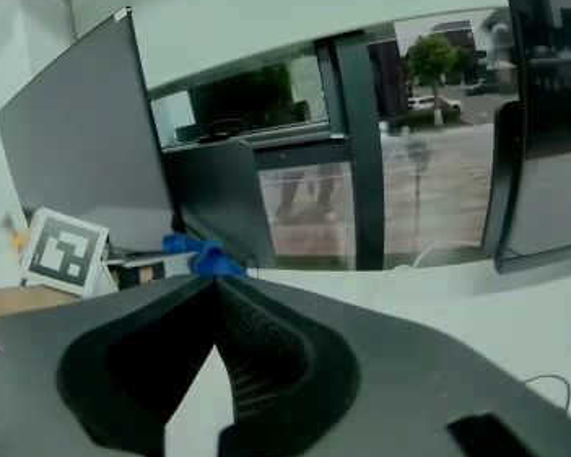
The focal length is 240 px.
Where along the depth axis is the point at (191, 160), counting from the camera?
14.5 inches
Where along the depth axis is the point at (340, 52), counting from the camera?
19.9 inches
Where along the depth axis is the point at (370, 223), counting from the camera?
28.7 inches
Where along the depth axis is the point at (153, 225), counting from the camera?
13.0 inches
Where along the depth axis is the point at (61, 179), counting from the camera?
13.6 inches
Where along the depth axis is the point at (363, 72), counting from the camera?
20.5 inches
